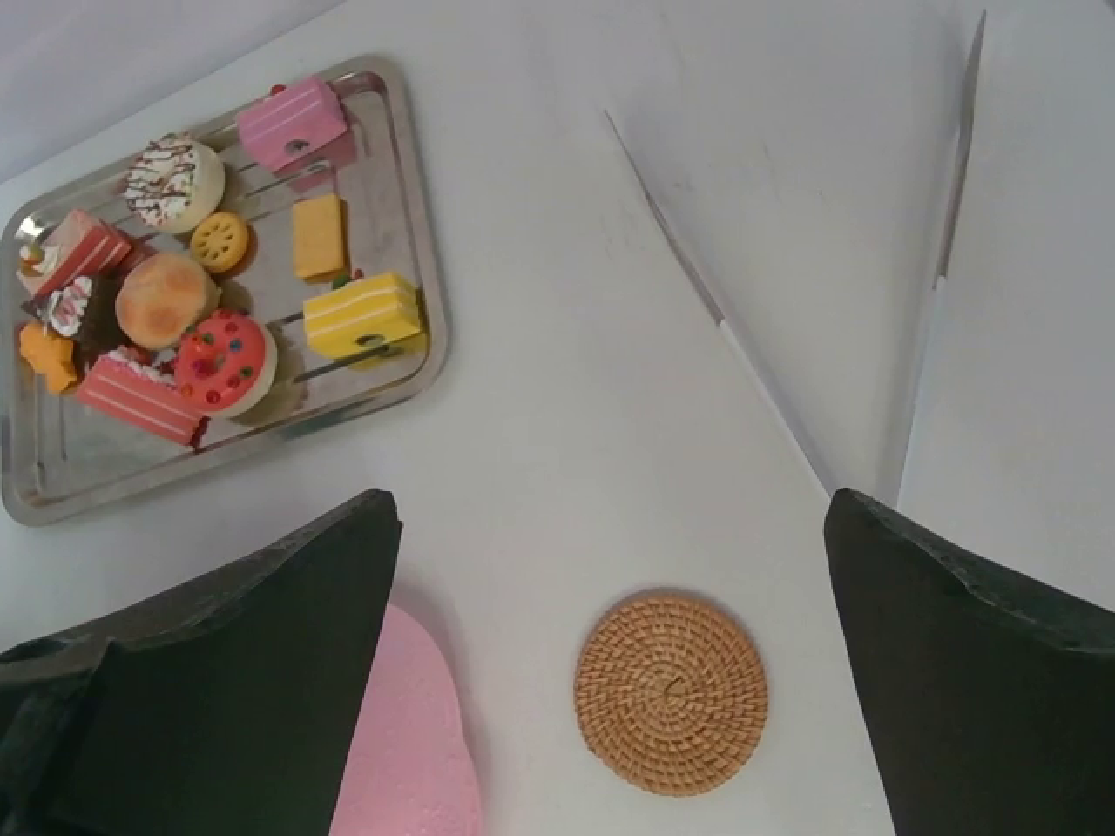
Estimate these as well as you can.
Compared to 1 in, is the red tart wider? (Y/N)
Answer:
Y
Tell me how wide the cake slice at pixel x=128, y=391 is.
Answer:
1.4 in
Work out how far the red tart at pixel x=225, y=352 is from the tray at pixel x=82, y=460.
Answer:
6.0 in
